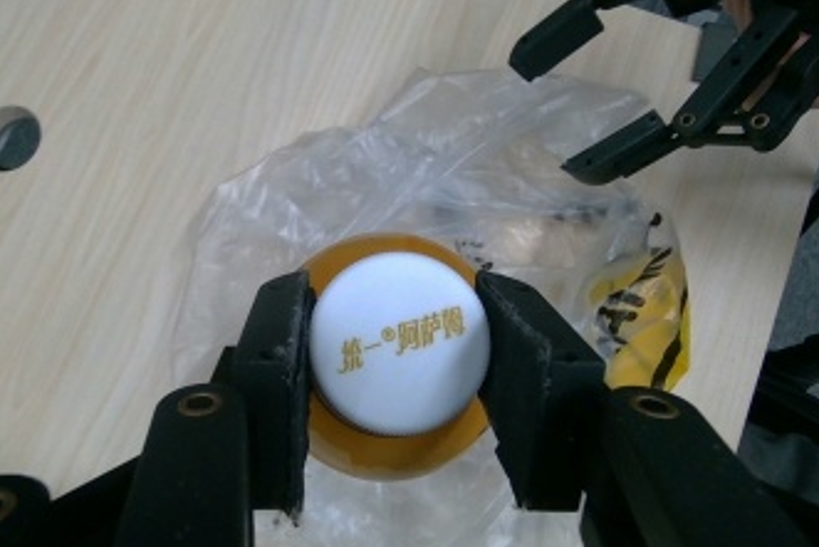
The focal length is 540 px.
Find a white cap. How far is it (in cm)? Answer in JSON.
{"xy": [399, 325], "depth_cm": 9.1}
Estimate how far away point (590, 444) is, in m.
0.075
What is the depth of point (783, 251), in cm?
33.5
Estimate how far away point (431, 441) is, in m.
0.100
